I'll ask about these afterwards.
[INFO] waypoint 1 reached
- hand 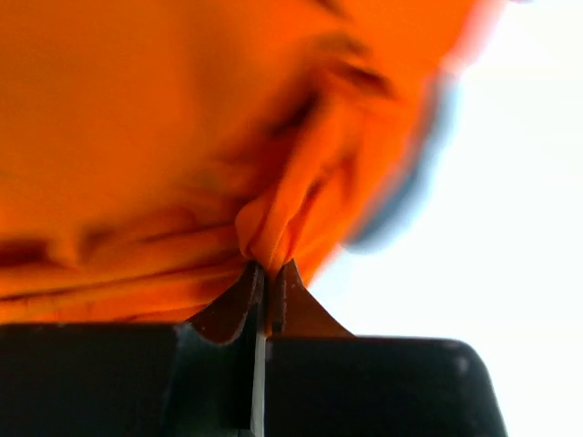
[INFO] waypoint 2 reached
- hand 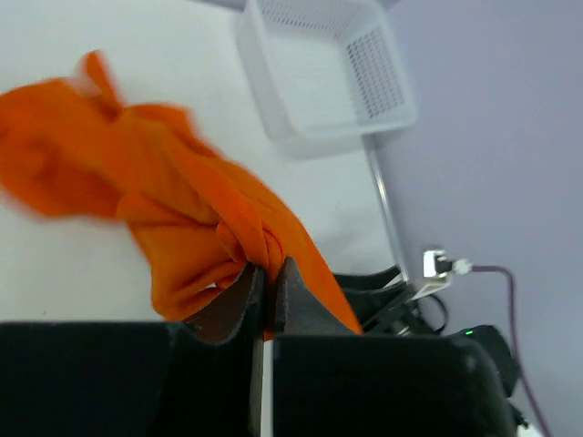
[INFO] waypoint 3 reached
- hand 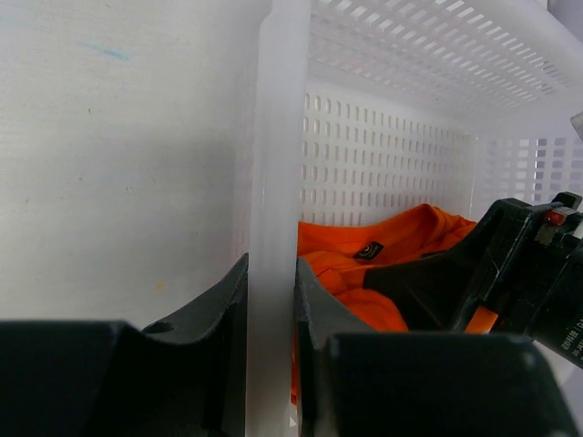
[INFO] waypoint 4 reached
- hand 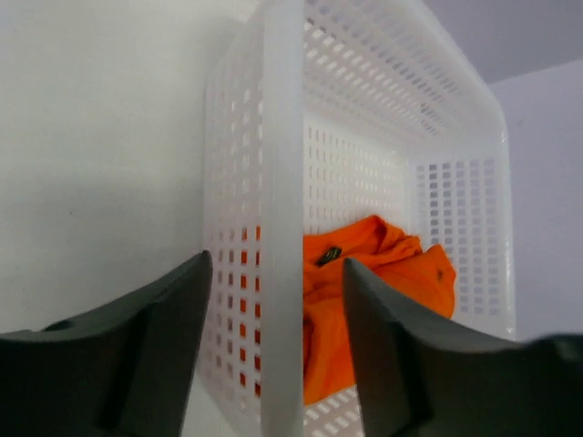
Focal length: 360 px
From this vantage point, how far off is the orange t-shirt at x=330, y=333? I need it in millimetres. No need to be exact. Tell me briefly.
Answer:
Depth: 194 mm.
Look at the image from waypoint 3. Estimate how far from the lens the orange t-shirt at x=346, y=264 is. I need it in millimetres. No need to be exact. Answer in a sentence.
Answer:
It's roughly 247 mm from the lens.
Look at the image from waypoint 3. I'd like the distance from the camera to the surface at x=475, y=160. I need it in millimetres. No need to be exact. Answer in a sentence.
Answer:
It's 366 mm away.
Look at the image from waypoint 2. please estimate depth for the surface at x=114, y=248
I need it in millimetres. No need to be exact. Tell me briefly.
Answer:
424 mm, roughly.
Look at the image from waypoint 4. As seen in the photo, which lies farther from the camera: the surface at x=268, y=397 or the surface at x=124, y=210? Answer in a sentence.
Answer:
The surface at x=124, y=210 is the more distant one.
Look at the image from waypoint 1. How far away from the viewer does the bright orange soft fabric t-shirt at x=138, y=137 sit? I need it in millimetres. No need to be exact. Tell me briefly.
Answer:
Estimated at 162 mm.
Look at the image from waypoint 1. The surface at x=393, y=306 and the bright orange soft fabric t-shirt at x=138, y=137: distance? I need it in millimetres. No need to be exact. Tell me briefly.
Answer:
~230 mm
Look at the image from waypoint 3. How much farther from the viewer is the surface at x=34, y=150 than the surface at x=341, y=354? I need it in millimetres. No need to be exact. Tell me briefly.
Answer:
Close to 124 mm.
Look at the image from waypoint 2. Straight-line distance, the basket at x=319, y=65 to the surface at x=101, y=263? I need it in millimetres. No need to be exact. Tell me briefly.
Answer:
Roughly 556 mm.
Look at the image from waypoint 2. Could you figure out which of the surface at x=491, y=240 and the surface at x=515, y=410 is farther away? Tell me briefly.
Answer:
Looks like the surface at x=491, y=240.
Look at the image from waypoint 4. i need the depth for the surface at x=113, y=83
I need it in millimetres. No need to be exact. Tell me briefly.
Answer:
Depth: 175 mm.
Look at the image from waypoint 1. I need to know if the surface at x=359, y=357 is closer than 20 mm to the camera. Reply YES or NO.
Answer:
NO
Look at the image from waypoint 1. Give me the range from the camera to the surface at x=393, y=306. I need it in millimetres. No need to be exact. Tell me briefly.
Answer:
Roughly 293 mm.
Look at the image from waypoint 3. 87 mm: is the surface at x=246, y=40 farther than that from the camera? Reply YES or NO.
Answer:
YES
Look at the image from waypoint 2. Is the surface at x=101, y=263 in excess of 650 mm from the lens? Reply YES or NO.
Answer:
NO
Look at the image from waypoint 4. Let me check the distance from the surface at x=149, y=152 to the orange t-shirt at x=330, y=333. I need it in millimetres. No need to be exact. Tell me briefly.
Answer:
Just about 137 mm.
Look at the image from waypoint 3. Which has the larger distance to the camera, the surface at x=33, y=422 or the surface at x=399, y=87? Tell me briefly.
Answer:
Looks like the surface at x=399, y=87.
